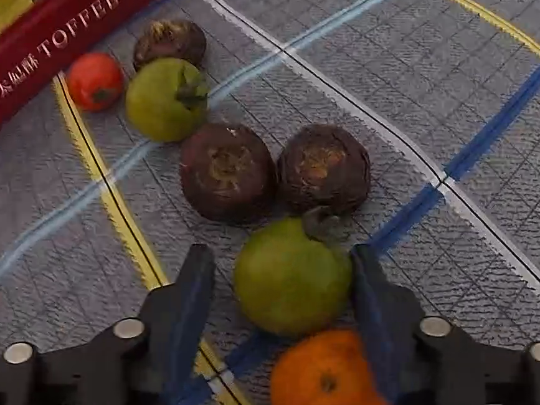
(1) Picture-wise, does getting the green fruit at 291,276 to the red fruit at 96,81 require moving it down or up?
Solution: up
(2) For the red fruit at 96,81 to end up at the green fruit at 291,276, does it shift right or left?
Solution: right
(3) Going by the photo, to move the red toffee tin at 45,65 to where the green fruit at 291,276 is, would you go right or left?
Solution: right
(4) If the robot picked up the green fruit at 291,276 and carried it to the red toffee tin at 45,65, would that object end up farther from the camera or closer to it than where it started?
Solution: farther
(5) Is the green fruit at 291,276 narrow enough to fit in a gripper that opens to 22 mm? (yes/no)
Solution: no
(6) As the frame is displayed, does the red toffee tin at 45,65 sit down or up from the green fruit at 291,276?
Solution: up
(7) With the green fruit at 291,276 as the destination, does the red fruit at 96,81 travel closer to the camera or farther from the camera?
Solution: closer
